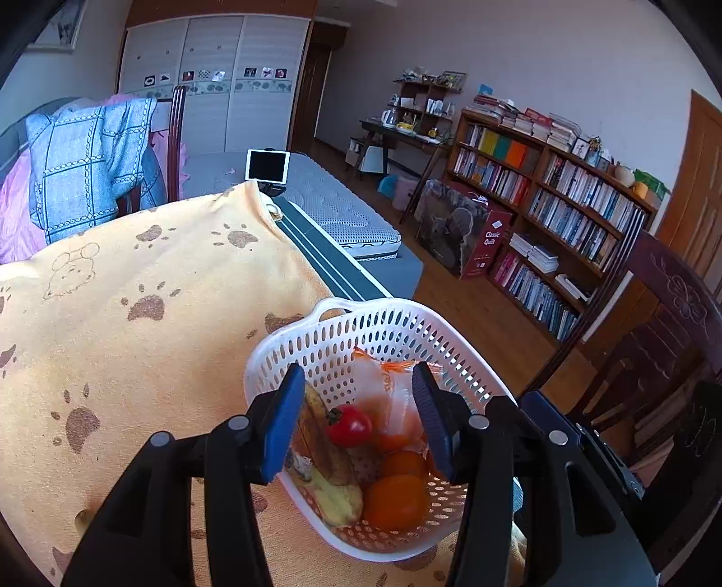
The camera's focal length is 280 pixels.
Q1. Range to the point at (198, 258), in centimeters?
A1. 30.3 centimeters.

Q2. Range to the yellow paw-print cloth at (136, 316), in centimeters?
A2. 21.8 centimeters.

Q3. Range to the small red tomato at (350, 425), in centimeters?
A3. 16.0 centimeters.

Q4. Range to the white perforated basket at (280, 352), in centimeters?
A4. 18.2 centimeters.

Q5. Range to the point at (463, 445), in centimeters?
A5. 7.1 centimeters.

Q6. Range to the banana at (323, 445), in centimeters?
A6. 15.9 centimeters.

